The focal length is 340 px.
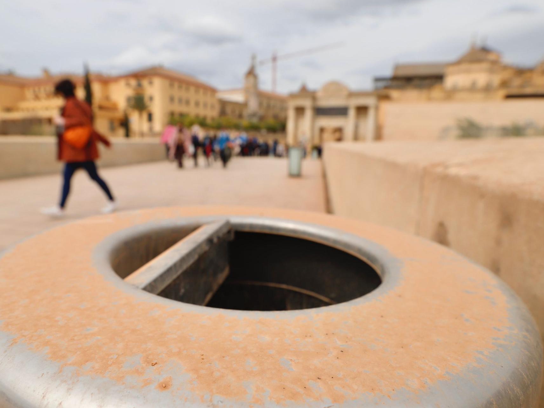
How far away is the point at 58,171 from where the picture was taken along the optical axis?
943 centimetres

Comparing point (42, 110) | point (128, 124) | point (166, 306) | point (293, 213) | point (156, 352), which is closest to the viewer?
point (156, 352)

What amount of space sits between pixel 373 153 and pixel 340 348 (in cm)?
288

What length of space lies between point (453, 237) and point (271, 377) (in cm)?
127

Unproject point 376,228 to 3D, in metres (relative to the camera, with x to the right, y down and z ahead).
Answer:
(0.51, 0.12, 1.66)

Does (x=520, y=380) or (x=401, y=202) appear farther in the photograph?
(x=401, y=202)

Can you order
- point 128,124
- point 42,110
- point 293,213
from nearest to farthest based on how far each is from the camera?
point 293,213 < point 128,124 < point 42,110

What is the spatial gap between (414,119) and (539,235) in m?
34.5

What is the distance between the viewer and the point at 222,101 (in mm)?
74298

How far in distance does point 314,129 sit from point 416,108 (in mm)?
14895

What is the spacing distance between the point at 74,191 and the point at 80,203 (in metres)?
1.32

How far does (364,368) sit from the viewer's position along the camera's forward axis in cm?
64

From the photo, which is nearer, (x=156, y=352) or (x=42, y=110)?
(x=156, y=352)

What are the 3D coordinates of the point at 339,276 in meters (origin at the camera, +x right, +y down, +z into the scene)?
(0.33, 0.35, 1.62)

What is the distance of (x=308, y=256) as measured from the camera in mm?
1719

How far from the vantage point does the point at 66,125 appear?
14.9 ft

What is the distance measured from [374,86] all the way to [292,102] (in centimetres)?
1810

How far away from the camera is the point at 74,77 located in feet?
180

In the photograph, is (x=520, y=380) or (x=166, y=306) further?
(x=166, y=306)

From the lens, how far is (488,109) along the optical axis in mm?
31202

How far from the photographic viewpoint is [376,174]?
293cm

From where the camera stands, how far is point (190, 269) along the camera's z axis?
4.72ft

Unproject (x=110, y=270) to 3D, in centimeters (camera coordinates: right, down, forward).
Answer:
(-52, 21, 107)
